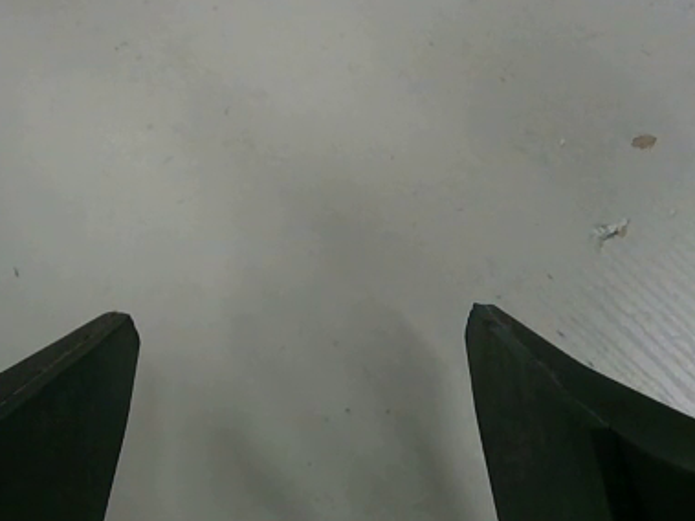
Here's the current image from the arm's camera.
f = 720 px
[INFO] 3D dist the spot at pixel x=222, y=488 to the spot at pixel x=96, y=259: 0.076 metres.
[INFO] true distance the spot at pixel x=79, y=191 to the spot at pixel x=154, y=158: 0.026 metres.
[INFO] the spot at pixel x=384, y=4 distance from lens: 0.216 metres.
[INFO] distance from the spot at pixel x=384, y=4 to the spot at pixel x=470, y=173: 0.061 metres.
